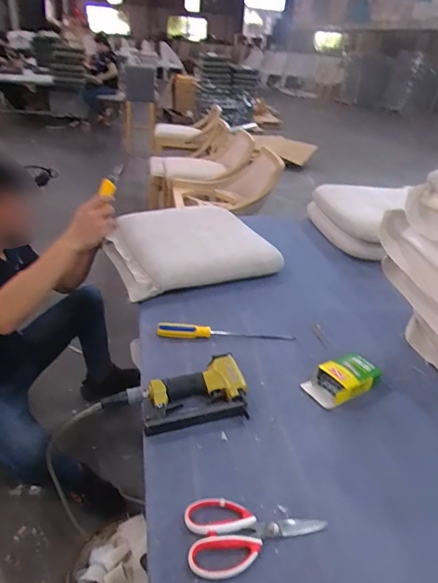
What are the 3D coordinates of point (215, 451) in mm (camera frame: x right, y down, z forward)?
(-5, 265, 714)

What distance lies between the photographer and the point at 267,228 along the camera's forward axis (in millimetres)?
1548

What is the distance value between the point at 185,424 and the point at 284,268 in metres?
0.640

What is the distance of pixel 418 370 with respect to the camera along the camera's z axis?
0.956 metres

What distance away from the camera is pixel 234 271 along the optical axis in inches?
49.13

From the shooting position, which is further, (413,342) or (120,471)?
(120,471)

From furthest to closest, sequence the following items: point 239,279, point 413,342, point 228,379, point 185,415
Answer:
point 239,279
point 413,342
point 228,379
point 185,415

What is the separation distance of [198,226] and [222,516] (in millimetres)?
899

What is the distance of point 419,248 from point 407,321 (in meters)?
0.274

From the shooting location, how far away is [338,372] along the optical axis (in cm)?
85.4

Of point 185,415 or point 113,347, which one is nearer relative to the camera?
point 185,415

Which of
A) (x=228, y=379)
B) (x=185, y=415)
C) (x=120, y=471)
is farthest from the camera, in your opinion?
(x=120, y=471)

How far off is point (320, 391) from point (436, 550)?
316 mm

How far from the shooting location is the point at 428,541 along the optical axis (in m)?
0.611

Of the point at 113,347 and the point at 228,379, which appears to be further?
the point at 113,347

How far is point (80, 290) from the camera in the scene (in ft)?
5.447

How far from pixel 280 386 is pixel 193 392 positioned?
17.7cm

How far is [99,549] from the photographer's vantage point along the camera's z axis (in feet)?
3.298

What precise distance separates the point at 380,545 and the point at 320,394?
28.5 cm

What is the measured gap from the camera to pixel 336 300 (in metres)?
1.186

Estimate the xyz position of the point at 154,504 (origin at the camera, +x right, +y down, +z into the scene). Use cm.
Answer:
(-9.3, 30.7, 62.2)

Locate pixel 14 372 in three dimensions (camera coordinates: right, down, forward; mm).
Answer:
(-808, 323, 1708)

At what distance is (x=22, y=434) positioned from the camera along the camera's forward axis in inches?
46.89
